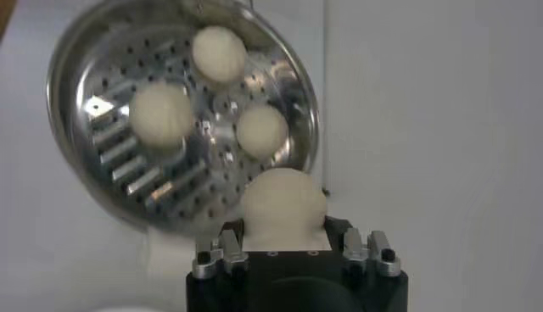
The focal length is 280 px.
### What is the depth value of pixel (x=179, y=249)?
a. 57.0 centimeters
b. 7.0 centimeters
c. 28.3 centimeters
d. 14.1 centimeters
c.

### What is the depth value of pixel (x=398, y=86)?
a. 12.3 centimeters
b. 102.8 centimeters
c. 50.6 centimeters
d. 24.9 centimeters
c.

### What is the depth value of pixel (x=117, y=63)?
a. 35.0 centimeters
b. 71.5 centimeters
a.

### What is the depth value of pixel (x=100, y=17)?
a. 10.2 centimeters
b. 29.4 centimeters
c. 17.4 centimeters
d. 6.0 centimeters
b.

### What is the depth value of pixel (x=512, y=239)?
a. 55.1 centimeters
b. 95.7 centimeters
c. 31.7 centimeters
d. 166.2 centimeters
c.

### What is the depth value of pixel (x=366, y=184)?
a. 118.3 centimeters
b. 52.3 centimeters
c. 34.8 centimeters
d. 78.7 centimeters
b.

